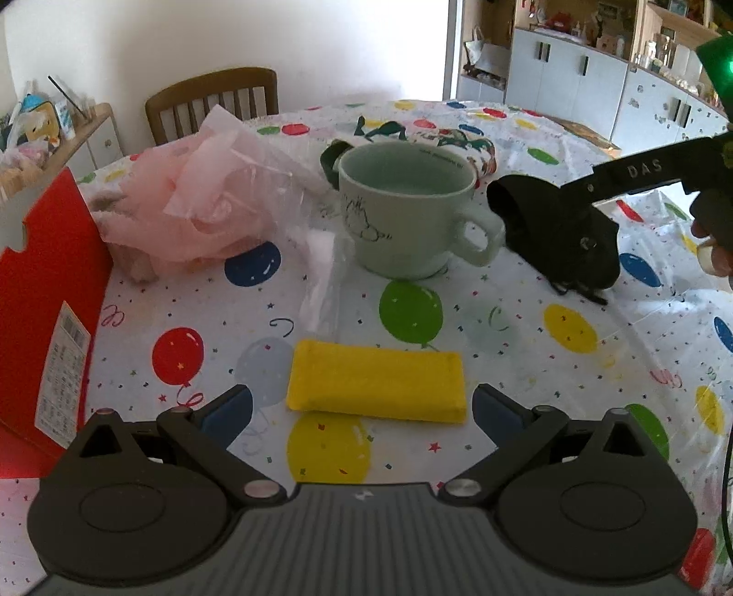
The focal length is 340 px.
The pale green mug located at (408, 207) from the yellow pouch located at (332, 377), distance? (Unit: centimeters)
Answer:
9.6 cm
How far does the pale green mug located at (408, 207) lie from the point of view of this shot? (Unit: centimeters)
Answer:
17.7 cm
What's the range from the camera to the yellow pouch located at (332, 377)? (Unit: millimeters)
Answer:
169 mm
